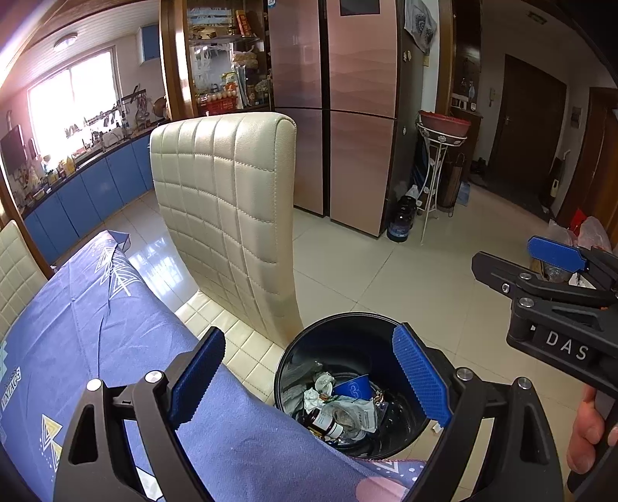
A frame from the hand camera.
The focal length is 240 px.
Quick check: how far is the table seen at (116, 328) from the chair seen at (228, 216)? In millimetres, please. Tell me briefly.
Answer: About 245 millimetres, straight-line.
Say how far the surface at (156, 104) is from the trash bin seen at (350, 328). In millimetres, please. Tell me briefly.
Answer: About 3729 millimetres, straight-line.
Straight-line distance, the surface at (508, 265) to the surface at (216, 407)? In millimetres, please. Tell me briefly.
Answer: Roughly 263 millimetres in a straight line.
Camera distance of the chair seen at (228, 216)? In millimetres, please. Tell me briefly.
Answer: I'd estimate 337 millimetres.
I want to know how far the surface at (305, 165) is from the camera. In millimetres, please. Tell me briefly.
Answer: Looks like 1506 millimetres.
